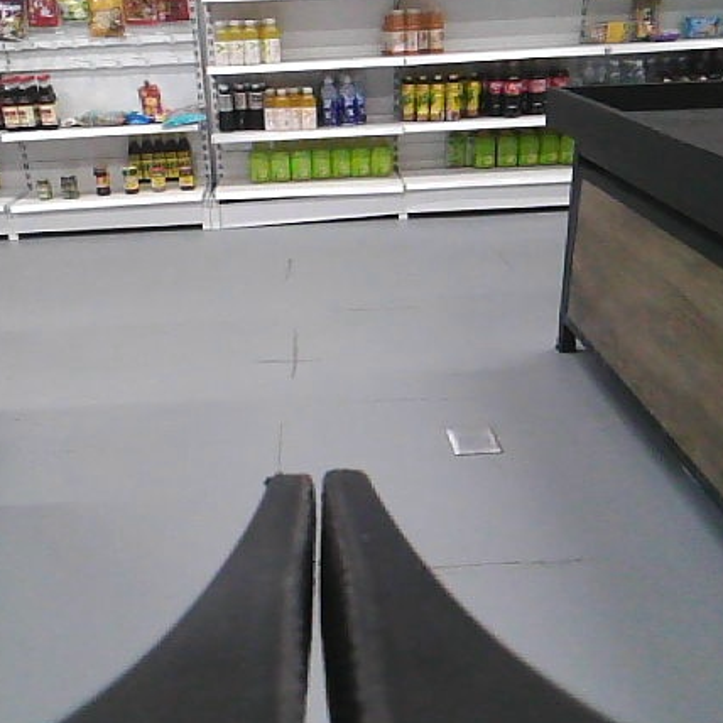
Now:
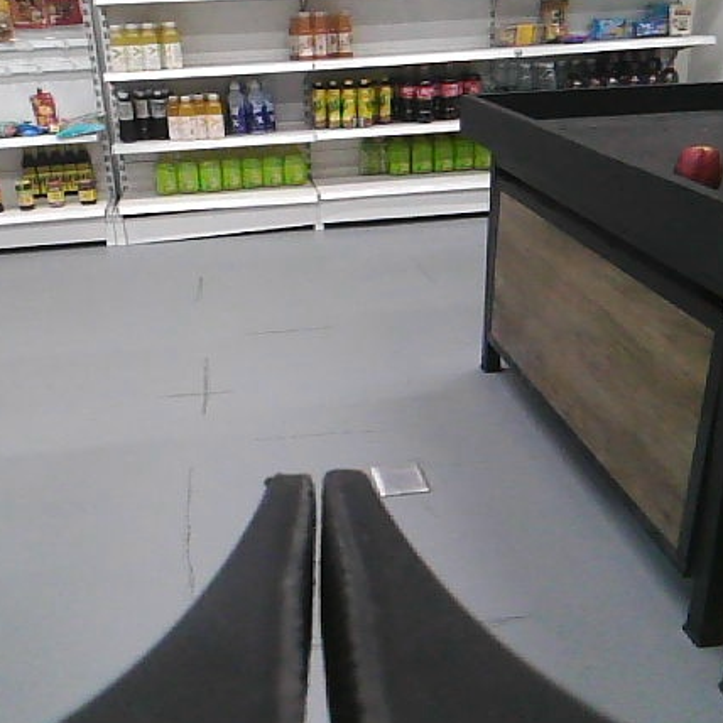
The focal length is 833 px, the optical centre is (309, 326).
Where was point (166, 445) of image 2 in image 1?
[259, 403]
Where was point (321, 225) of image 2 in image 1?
[405, 214]
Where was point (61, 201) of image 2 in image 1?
[162, 186]
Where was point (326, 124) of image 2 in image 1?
[414, 117]
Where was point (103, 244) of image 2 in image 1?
[200, 227]
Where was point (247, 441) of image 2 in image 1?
[332, 403]
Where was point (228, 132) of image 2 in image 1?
[320, 124]
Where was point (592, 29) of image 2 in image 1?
[684, 27]
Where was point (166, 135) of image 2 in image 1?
[261, 126]
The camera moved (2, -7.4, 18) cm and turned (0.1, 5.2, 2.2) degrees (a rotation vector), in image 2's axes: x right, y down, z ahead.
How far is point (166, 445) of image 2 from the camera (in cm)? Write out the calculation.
Match in image 1: (259, 403)
Lens distortion: small
Without the rotation = (259, 403) rotated by (-0.1, -5.2, -2.2) degrees = (186, 409)
Shift in y = 409 - 445 = -36 px
Pixels from centre = 409 - 326 = 83 px
Depth = (focal length × move down - pixels from centre × move ahead) / shift = (833 × (-7.4) - 83 × 18) / (-36) = (-6164.2 - 1494) / (-36) = -7658.2 / (-36) = 212.7 cm
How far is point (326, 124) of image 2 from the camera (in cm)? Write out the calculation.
Match in image 1: (414, 117)
Lens distortion: small
Without the rotation = (414, 117) rotated by (-0.1, -5.2, -2.2) degrees = (330, 118)
Shift in y = 118 - 124 = -6 px, too small to triangulate
Depth ≈ 386.0 cm
